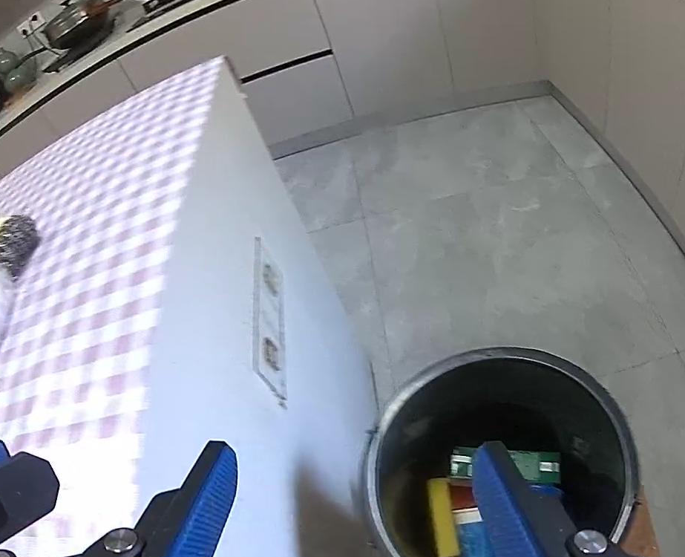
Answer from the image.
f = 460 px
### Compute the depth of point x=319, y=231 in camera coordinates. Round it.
1.6 m.

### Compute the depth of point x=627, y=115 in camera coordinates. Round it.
1.2 m.

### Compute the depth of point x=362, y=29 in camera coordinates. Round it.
1.6 m.

